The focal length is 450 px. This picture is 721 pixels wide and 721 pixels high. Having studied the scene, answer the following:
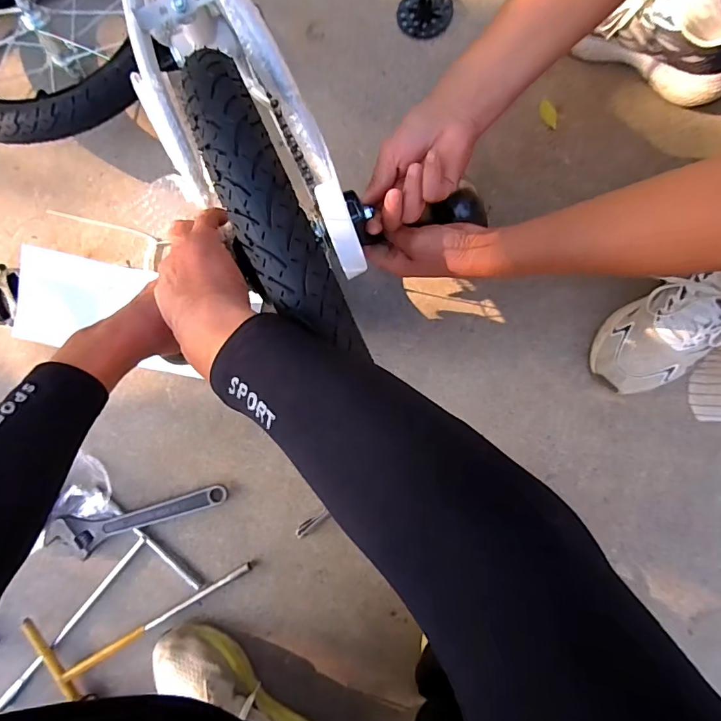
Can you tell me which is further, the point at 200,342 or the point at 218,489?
the point at 218,489

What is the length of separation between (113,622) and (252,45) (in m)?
0.690

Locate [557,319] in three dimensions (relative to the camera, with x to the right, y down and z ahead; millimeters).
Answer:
(257, -54, 587)

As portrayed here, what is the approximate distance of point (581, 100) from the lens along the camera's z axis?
597mm

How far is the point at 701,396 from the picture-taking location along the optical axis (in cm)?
36.3

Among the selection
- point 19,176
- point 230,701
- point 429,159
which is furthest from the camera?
point 19,176

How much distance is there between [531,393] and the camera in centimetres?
58.6

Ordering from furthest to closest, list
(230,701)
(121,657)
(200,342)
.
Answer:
(121,657) → (230,701) → (200,342)

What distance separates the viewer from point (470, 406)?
58.6 centimetres

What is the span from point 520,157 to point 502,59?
0.241 m

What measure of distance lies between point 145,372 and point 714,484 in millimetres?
758

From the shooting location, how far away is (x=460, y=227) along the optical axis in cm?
44.2

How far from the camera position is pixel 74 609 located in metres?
0.595

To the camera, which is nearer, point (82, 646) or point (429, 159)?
point (429, 159)

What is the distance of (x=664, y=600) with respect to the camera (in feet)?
1.867

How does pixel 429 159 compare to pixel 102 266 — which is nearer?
pixel 429 159

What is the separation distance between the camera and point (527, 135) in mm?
604

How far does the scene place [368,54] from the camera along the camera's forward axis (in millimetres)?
626

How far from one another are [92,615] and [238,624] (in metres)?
0.197

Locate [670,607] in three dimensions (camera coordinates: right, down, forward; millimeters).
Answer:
(383, 305, 567)

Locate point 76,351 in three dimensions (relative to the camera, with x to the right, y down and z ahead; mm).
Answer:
(-231, -8, 364)

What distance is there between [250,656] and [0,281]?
0.607 meters

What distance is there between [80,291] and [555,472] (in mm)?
684
